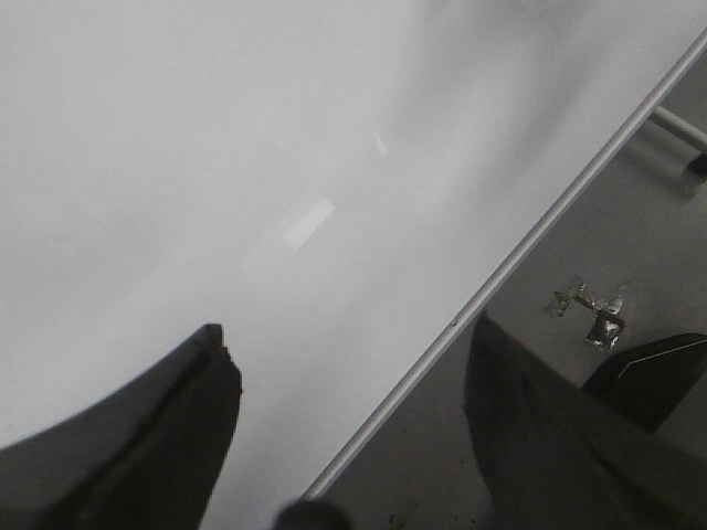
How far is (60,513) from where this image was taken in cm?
4.9

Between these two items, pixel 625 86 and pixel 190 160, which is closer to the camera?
pixel 190 160

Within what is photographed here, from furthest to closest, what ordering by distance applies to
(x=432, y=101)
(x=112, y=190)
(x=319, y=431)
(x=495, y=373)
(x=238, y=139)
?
1. (x=319, y=431)
2. (x=432, y=101)
3. (x=238, y=139)
4. (x=112, y=190)
5. (x=495, y=373)

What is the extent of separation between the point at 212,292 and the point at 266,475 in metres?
0.153

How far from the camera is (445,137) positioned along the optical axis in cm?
33.6

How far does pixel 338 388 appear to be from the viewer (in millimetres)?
378

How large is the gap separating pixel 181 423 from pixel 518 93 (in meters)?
0.328

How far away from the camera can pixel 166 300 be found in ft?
0.937

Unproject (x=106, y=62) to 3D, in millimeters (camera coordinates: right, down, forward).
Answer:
(-102, -74, 226)

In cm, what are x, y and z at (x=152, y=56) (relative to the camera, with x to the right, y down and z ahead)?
(-8.6, -7.9, 23.4)

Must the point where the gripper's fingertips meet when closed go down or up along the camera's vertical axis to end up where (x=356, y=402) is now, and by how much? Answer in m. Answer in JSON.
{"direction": "down", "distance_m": 0.082}

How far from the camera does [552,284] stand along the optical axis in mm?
1019

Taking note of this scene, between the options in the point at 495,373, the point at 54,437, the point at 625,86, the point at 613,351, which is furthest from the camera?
the point at 613,351

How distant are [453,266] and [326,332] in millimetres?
105

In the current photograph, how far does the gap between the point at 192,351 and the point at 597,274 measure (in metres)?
1.035

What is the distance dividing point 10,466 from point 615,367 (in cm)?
99.8

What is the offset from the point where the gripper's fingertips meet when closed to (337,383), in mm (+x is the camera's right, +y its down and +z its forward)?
(-11, 64, 259)

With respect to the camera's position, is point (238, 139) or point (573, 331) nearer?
point (238, 139)

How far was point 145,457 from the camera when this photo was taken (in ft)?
0.226

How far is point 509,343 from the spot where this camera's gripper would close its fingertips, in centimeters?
3.5

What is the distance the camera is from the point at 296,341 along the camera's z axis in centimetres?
34.3

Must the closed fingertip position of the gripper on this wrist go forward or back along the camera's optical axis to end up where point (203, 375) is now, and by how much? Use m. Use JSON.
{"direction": "back", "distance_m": 0.024}

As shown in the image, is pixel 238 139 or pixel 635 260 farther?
pixel 635 260

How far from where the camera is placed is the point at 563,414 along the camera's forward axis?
7.8 centimetres

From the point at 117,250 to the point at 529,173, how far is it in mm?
280

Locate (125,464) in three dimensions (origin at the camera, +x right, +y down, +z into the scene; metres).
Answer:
(-0.026, 0.025, 0.063)

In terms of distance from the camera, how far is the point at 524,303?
1.013m
